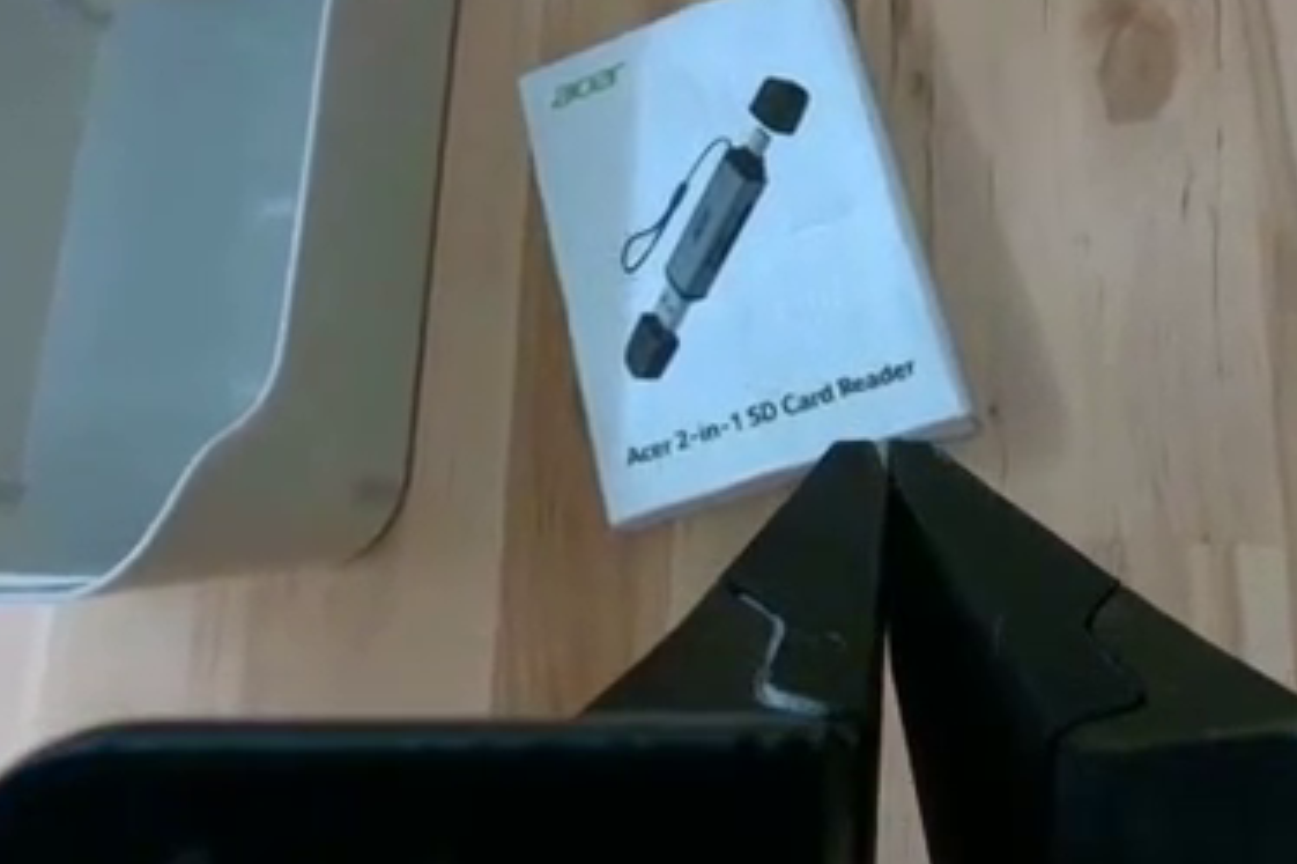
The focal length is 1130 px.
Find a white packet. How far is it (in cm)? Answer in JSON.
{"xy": [740, 244], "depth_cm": 25.8}
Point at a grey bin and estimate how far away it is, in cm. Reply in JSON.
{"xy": [32, 192], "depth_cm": 32.6}
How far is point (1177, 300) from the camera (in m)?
0.245
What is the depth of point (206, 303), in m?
0.314
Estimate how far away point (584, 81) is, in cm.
28.1
